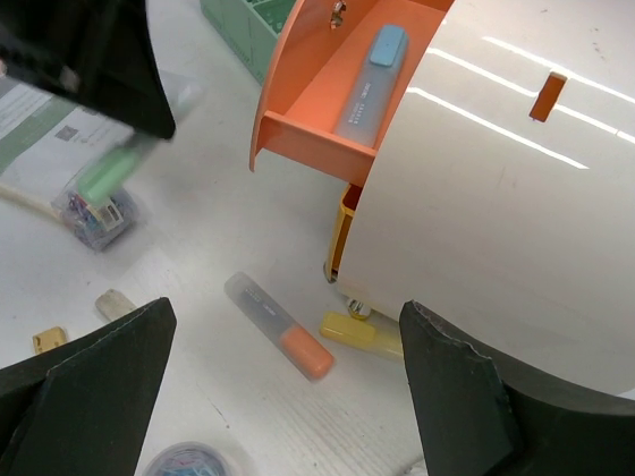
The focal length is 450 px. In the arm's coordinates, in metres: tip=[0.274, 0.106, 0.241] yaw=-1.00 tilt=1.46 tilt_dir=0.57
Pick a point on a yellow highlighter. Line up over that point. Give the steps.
Yellow highlighter: pixel (341, 329)
Spot straight below the gripper: (284, 445)
Error right in the image ~ 0.045 m
Error up in the image ~ 0.090 m
Image right, in the arm's axes = (cos(yaw), sin(yaw)) = (cos(-1.00), sin(-1.00)) = (0.540, -0.841)
Image up, in the arm's axes = (-sin(yaw), cos(yaw)) = (0.841, 0.540)
Move = error right * image right + error up * image up = 0.045 * (0.540, -0.841) + 0.090 * (0.841, 0.540) = (0.100, 0.011) m
Target = tip + move = (0.274, 0.106) + (0.100, 0.011) = (0.374, 0.117) m
Distance to move = sqrt(0.100**2 + 0.011**2) = 0.101 m
Lined up before the move (within 0.02 m)? 0.101 >= 0.02, so no
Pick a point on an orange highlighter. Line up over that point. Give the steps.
Orange highlighter: pixel (290, 338)
Spot straight below the gripper: (284, 445)
Error right in the image ~ 0.002 m
Error up in the image ~ 0.079 m
Image right, in the arm's axes = (cos(yaw), sin(yaw)) = (cos(-1.00), sin(-1.00)) = (0.540, -0.841)
Image up, in the arm's axes = (-sin(yaw), cos(yaw)) = (0.841, 0.540)
Move = error right * image right + error up * image up = 0.002 * (0.540, -0.841) + 0.079 * (0.841, 0.540) = (0.068, 0.041) m
Target = tip + move = (0.274, 0.106) + (0.068, 0.041) = (0.342, 0.147) m
Distance to move = sqrt(0.068**2 + 0.041**2) = 0.079 m
Lined up before the move (within 0.02 m)? 0.079 >= 0.02, so no
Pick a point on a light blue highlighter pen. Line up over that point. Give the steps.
Light blue highlighter pen: pixel (362, 117)
Spot straight below the gripper: (284, 445)
Error right in the image ~ 0.037 m
Error up in the image ~ 0.135 m
Image right, in the arm's axes = (cos(yaw), sin(yaw)) = (cos(-1.00), sin(-1.00)) = (0.540, -0.841)
Image up, in the arm's axes = (-sin(yaw), cos(yaw)) = (0.841, 0.540)
Move = error right * image right + error up * image up = 0.037 * (0.540, -0.841) + 0.135 * (0.841, 0.540) = (0.134, 0.042) m
Target = tip + move = (0.274, 0.106) + (0.134, 0.042) = (0.408, 0.148) m
Distance to move = sqrt(0.134**2 + 0.042**2) = 0.140 m
Lined up before the move (within 0.02 m)? 0.140 >= 0.02, so no
